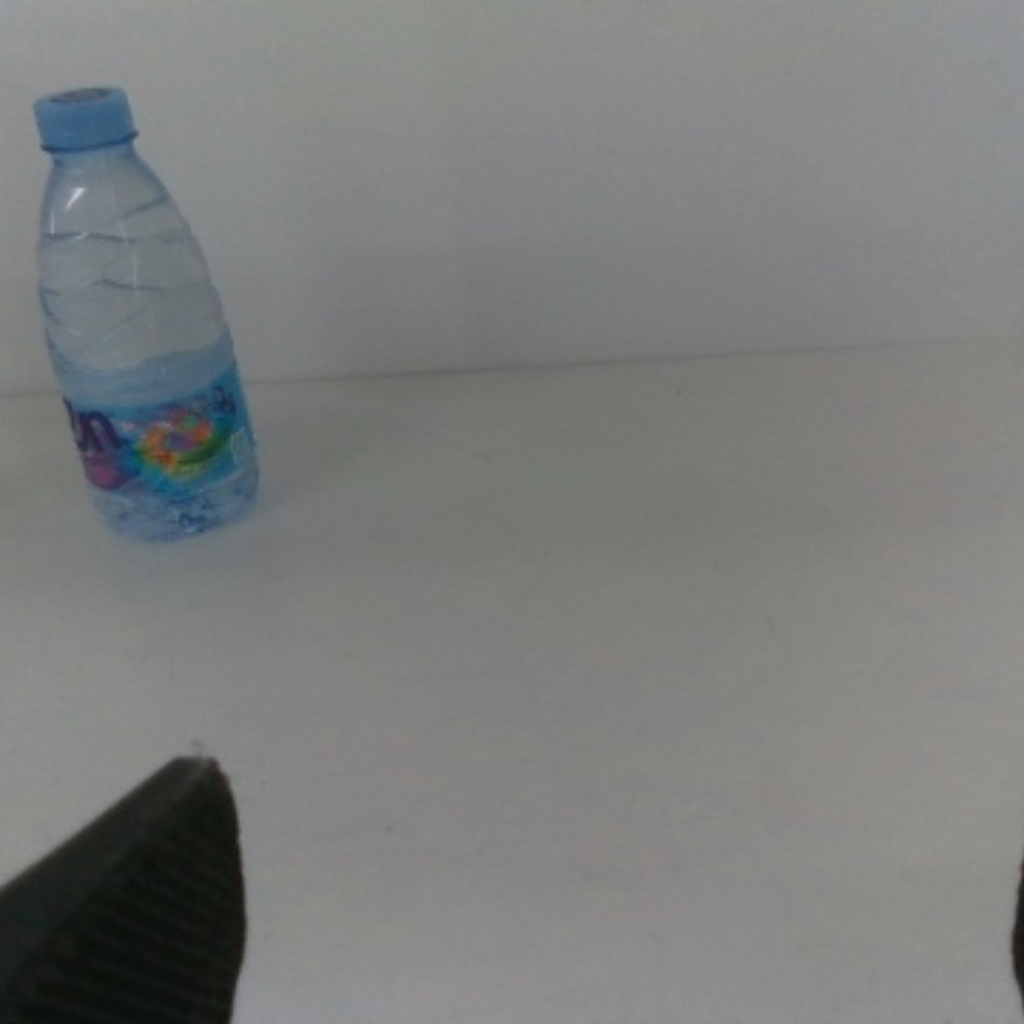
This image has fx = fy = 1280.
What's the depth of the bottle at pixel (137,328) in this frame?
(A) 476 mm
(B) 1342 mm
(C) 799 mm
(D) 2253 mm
(A)

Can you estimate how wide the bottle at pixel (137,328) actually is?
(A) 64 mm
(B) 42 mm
(A)

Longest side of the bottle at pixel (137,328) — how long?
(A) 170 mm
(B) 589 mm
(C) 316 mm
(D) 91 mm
(A)

